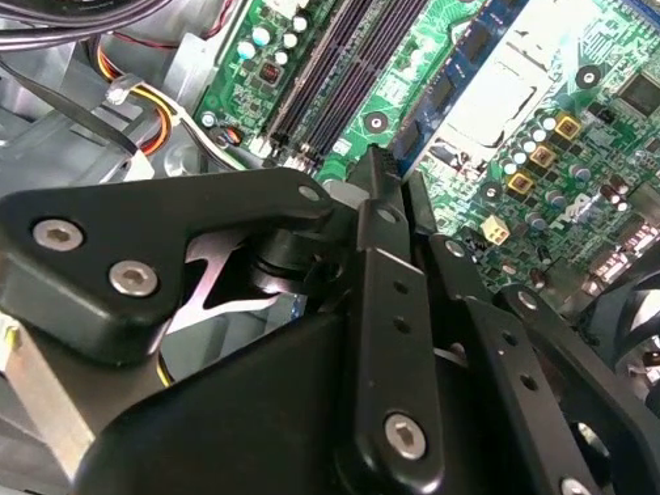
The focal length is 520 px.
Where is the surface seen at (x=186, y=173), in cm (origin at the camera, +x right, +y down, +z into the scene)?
(-8.0, -4.2, 29.2)

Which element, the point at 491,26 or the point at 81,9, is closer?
the point at 491,26

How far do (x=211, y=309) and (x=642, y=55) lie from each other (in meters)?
0.241

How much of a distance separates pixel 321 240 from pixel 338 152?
168 mm

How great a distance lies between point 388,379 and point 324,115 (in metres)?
0.203

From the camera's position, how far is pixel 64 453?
7.0cm

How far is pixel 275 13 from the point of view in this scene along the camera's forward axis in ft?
0.753

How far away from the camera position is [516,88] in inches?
9.53

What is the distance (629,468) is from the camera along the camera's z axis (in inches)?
3.45

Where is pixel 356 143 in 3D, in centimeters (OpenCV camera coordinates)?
(1.4, -5.4, 26.7)

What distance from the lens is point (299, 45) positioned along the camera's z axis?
0.767 feet

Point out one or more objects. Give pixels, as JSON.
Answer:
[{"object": "coloured wires", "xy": [163, 123]}]

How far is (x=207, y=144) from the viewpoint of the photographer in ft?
0.857

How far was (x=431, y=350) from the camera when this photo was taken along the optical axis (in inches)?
3.21

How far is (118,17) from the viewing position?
188 mm

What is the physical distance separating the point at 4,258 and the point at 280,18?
7.65 inches

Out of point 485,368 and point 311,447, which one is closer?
point 311,447

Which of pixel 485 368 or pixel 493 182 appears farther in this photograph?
pixel 493 182
